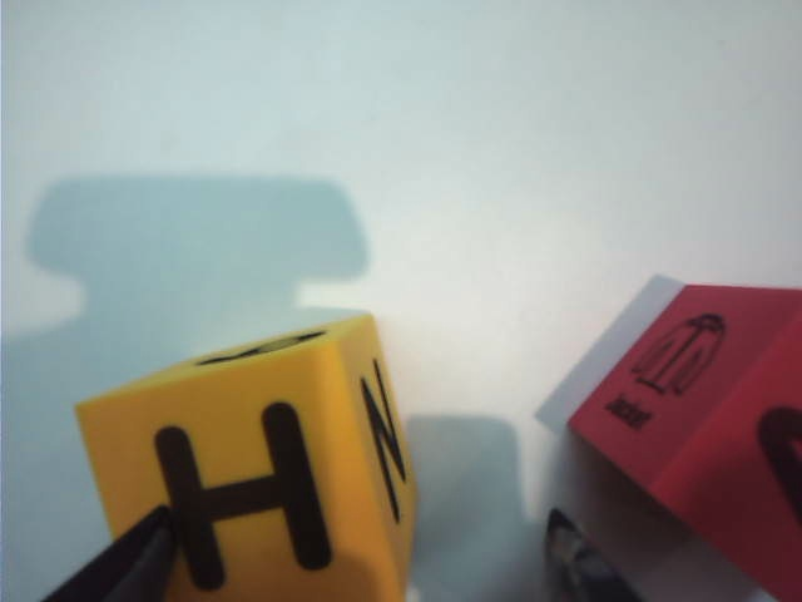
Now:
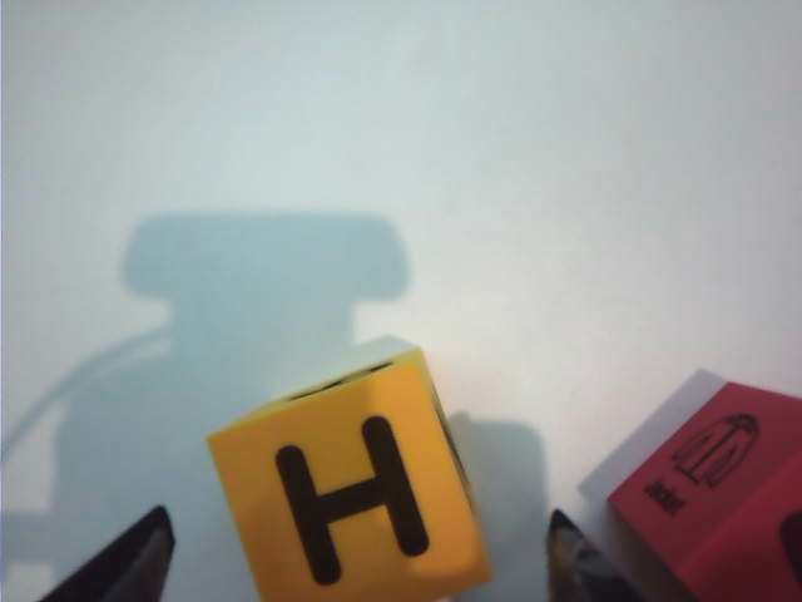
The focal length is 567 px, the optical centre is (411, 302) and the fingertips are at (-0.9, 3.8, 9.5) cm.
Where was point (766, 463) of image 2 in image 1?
[737, 360]
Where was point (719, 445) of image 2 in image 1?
[683, 350]
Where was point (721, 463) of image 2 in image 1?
[687, 368]
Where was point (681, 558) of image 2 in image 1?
[652, 476]
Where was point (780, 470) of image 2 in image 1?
[754, 366]
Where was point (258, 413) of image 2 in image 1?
[143, 382]
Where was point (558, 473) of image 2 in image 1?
[512, 403]
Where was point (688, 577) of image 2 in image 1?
[663, 495]
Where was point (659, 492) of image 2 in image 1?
[622, 407]
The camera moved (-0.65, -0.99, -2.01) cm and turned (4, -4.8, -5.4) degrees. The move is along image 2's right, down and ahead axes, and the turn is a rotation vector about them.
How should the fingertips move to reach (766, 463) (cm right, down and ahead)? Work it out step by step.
Same point in image 1: (737, 360)
Lens distortion: small
Without the rotation = (737, 360) rotated by (-4, 4.8, 5.4) degrees = (799, 440)
Disparity in x = 799 - 766 = 33 px
Pixels from centre = 799 - 411 = 388 px
Depth = (focal length * move right - pixels from centre * move ahead) / disparity = (567 * (-0.65) - 388 * (-2.01)) / 33 = (-368.55 - (-779.88)) / 33 = 411.33 / 33 = 12.5 cm
Right of the camera = (x - centre x) * depth / focal length = (766 - 411) * 12.5 / 567 = 7.8 cm
Down from the camera = (y - centre y) * depth / focal length = (463 - 302) * 12.5 / 567 = 3.5 cm
Offset = (right, down, depth) - fingertips = (7.8, 3.5, 12.5) - (-0.9, 3.8, 9.5) = (8.7, -0.3, 3.0) cm
If I closed now, would that point be between the fingertips? no
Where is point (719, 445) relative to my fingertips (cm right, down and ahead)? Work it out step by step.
Same point in image 1: (683, 350)
Lens distortion: small
Without the rotation = (683, 350) rotated by (-4, 4.8, 5.4) degrees = (739, 423)
Disparity in y = 423 - 445 = -22 px
Pixels from centre = 423 - 302 = 121 px
Depth = (focal length * move down - pixels from centre * move ahead) / disparity = (567 * (-0.99) - 121 * (-2.01)) / (-22) = (-561.33 - (-243.21)) / (-22) = -318.12 / (-22) = 14.5 cm
Right of the camera = (x - centre x) * depth / focal length = (719 - 411) * 14.5 / 567 = 7.9 cm
Down from the camera = (y - centre y) * depth / focal length = (445 - 302) * 14.5 / 567 = 3.7 cm
Offset = (right, down, depth) - fingertips = (7.9, 3.7, 14.5) - (-0.9, 3.8, 9.5) = (8.8, -0.1, 5.0) cm
If I closed now, would that point be between the fingertips? no
